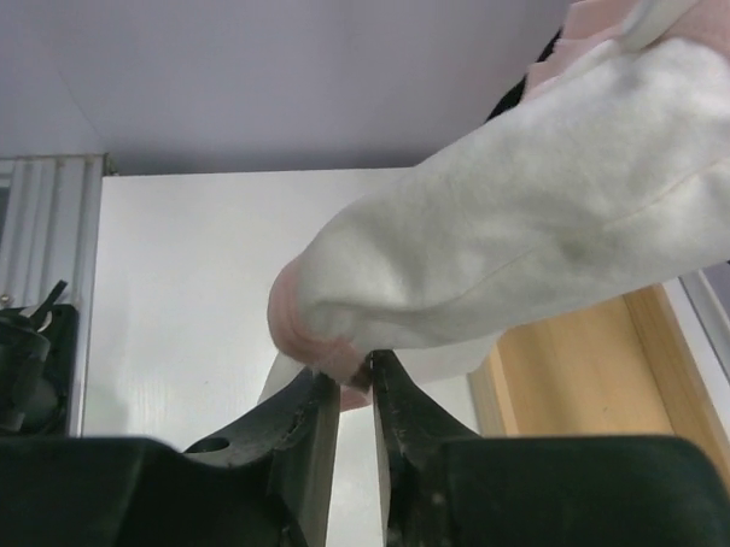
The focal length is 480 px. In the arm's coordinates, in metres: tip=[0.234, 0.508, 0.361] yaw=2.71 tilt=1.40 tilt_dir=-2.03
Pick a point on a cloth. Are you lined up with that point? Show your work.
Cloth: pixel (605, 189)
Spot straight below the gripper: (356, 354)
Gap right in the image ≈ 0.048 m
Gap up in the image ≈ 0.016 m
Image right, in the arm's axes = (cos(yaw), sin(yaw)) = (cos(2.71), sin(2.71)) = (-0.908, 0.418)
Image up, in the arm's axes = (-sin(yaw), cos(yaw)) = (-0.418, -0.908)
Move = gap right * image right + gap up * image up = 0.048 * (-0.908, 0.418) + 0.016 * (-0.418, -0.908) = (-0.050, 0.006) m
Goal = tip + move = (0.234, 0.508) + (-0.050, 0.006) = (0.184, 0.514) m
Distance to move = sqrt((-0.050)^2 + 0.006^2) = 0.050 m
Lined up (within 0.02 m)? 0.050 >= 0.02, so no
